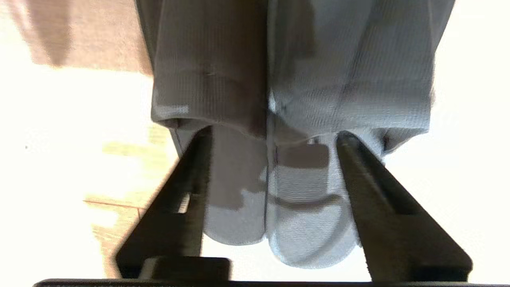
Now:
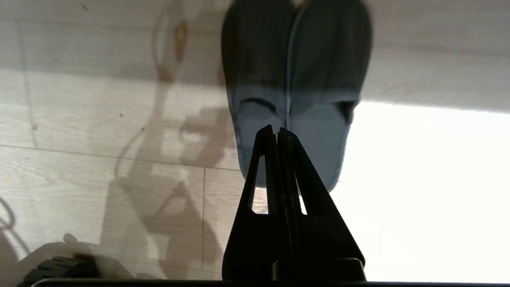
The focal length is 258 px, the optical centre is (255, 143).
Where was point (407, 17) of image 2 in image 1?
out of view
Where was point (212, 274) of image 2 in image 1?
out of view
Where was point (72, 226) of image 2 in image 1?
out of view
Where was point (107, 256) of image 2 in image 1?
out of view
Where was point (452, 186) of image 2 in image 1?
out of view
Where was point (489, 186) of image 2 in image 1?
out of view
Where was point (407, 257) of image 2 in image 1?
out of view
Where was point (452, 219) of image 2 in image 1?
out of view
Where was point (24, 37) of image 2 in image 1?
out of view
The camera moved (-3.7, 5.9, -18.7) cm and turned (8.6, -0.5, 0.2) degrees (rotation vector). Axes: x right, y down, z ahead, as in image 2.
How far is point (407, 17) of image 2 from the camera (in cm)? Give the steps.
Same point in image 1: out of view, so can't triangulate
Estimated depth ≈ 32.3 cm
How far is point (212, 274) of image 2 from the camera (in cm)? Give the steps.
Same point in image 1: out of view, so can't triangulate
Estimated depth ≈ 44.7 cm
